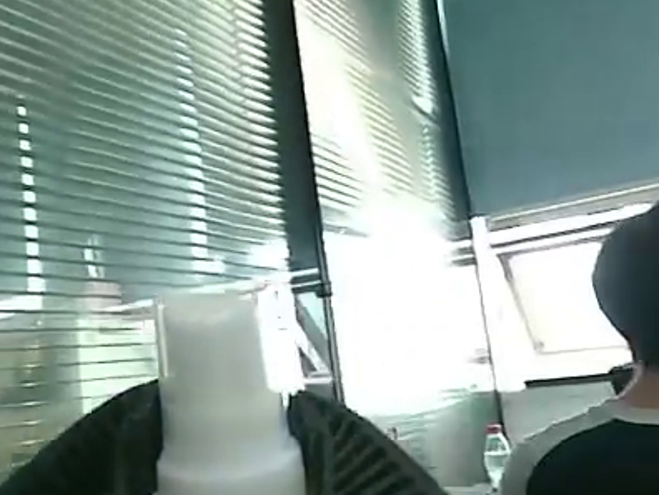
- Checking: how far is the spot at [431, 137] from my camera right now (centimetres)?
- 190.6 centimetres
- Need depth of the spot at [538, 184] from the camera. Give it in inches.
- 79.7 inches
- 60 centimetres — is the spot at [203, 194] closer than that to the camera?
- no
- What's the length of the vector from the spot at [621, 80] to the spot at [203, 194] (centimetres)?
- 128.6 centimetres
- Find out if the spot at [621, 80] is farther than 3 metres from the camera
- no
